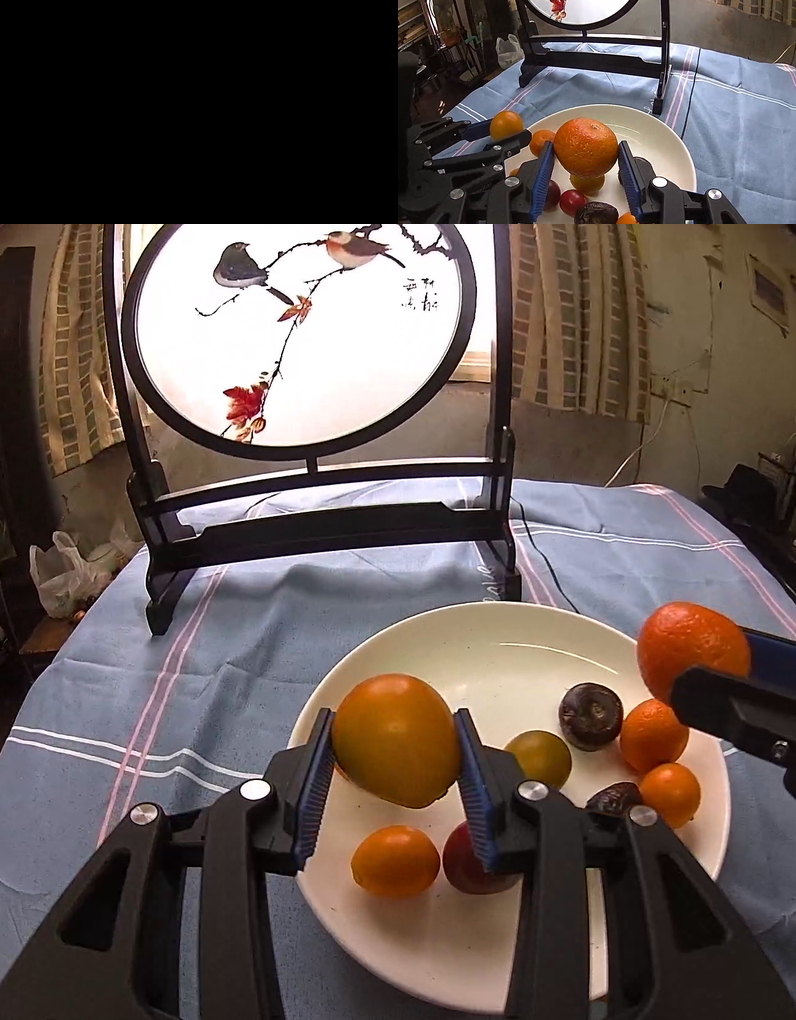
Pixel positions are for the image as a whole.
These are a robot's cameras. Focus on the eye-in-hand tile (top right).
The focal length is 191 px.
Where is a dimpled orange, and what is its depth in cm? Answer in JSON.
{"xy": [586, 147], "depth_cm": 10.6}
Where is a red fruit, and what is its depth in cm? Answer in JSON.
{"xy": [573, 198], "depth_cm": 18.5}
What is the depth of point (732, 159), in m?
0.21
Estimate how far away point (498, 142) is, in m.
0.15
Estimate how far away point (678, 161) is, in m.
0.21
